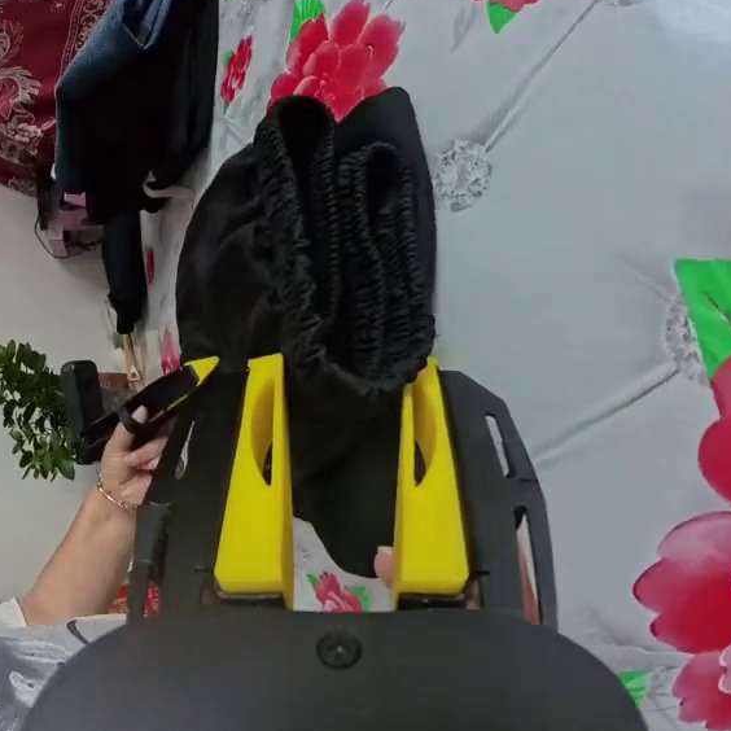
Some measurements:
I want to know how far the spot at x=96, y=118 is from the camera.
29.3 cm
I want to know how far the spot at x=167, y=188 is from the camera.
43.5 cm
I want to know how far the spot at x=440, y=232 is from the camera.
15.6 cm
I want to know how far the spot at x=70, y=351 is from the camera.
102.8 cm
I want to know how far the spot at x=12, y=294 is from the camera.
86.0 cm
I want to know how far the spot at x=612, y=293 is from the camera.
10.7 cm
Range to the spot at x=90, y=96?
26.1 cm
